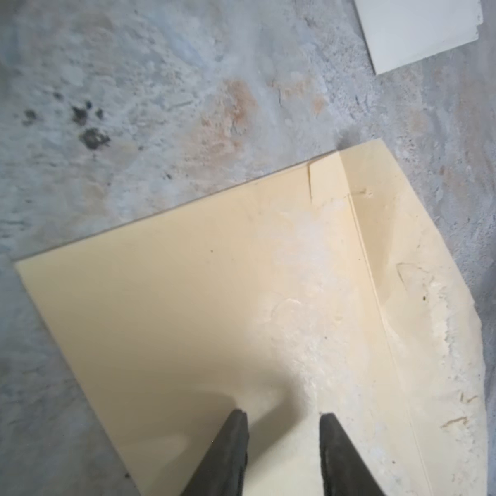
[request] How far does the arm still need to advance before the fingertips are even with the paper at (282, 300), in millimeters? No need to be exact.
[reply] about 26 mm
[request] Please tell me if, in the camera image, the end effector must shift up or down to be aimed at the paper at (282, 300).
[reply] up
